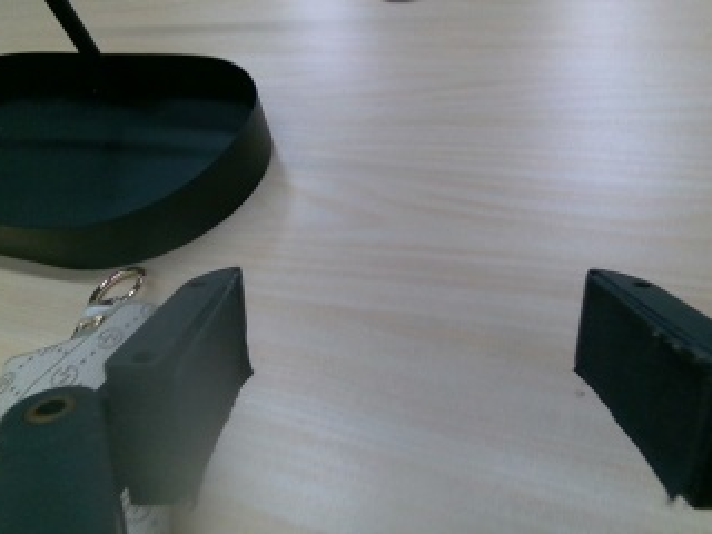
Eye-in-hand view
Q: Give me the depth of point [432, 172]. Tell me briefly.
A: The estimated depth of point [432, 172] from the camera is 24.6 cm.
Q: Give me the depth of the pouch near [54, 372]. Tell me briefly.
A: The estimated depth of the pouch near [54, 372] from the camera is 16.8 cm.
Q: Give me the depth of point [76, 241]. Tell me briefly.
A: The estimated depth of point [76, 241] from the camera is 22.5 cm.
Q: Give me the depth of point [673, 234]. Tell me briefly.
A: The estimated depth of point [673, 234] from the camera is 19.6 cm.
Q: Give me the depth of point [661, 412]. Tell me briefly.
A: The estimated depth of point [661, 412] from the camera is 7.4 cm.
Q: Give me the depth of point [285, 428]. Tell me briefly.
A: The estimated depth of point [285, 428] from the camera is 17.2 cm.
